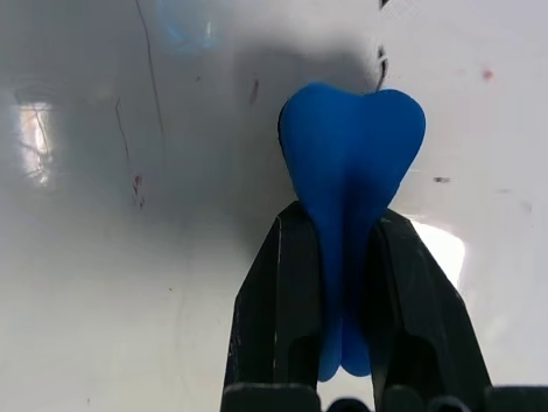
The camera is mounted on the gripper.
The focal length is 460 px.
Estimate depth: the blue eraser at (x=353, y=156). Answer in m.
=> Approximately 0.109 meters
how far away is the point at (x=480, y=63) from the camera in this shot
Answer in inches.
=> Approximately 5.8 inches
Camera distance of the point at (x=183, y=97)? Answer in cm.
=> Approximately 13.3 centimeters
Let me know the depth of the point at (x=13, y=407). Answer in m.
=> Approximately 0.149 meters
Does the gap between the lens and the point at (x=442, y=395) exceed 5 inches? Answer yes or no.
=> No
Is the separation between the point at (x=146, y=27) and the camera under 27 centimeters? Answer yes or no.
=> Yes
